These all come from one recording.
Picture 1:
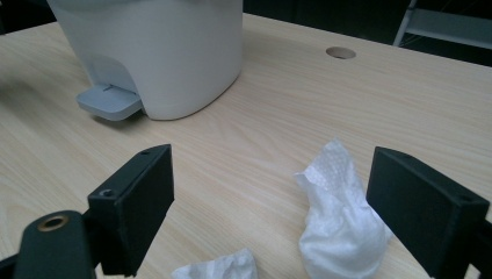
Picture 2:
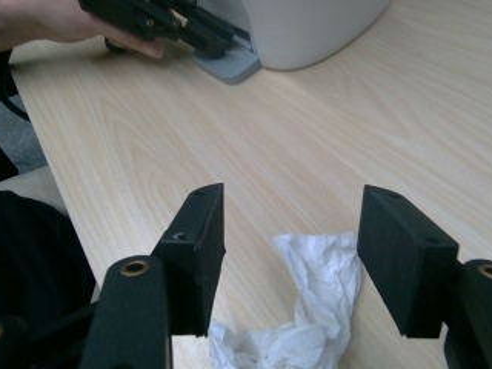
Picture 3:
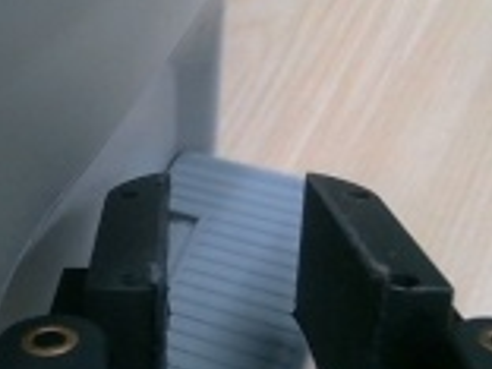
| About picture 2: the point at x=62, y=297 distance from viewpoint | 307 mm |
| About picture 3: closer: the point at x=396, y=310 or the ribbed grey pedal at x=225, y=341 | the point at x=396, y=310 |
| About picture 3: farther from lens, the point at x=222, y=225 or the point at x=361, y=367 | the point at x=222, y=225 |
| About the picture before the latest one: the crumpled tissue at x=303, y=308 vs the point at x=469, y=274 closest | the point at x=469, y=274 |
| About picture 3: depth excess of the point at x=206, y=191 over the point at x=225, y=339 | 28 mm |
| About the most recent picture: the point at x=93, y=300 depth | 72 mm |
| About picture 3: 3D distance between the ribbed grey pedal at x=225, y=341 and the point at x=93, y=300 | 40 mm |
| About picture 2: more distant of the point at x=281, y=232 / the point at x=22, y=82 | the point at x=22, y=82 |
